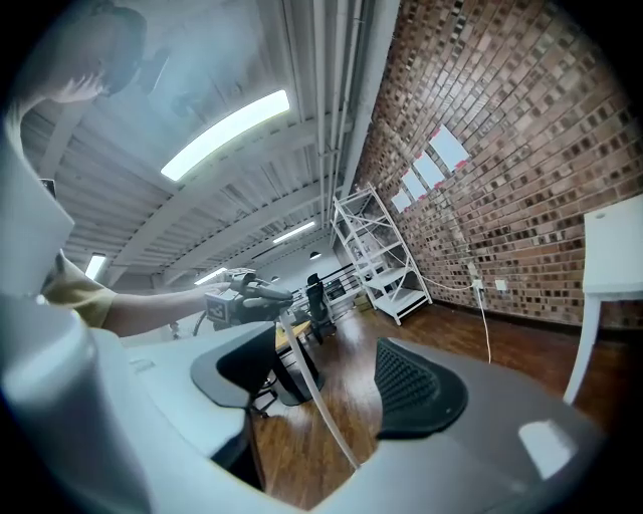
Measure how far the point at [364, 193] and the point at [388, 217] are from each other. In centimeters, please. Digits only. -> 50
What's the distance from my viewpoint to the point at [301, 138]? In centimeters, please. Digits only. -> 162
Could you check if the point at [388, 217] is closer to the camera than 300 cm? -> yes
